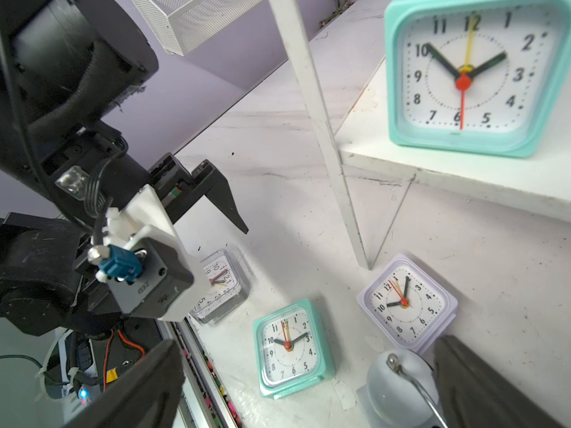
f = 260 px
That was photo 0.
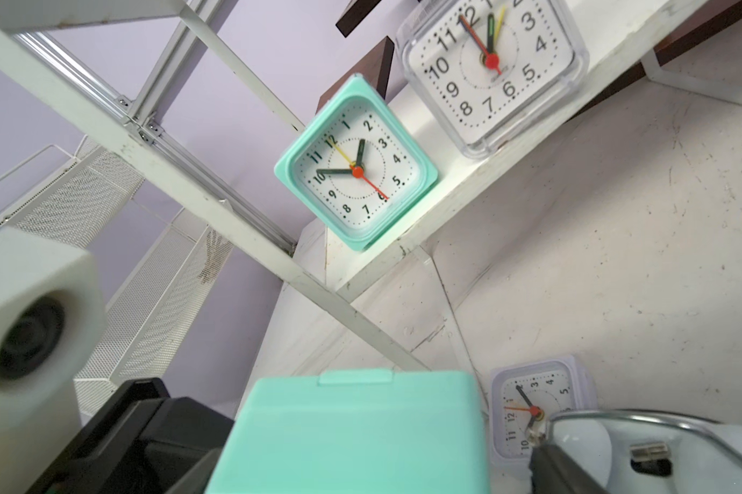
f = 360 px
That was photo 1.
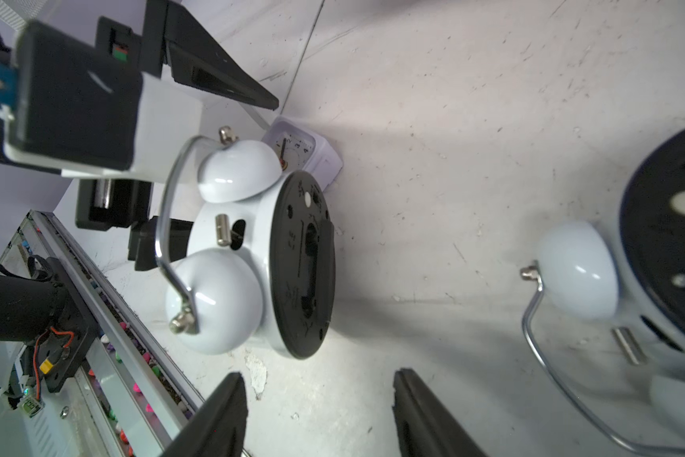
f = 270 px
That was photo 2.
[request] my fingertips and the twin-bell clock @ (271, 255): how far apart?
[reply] 4.7 centimetres
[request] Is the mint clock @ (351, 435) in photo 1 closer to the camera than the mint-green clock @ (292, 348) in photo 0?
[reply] Yes
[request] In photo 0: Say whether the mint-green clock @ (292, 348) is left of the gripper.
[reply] Yes
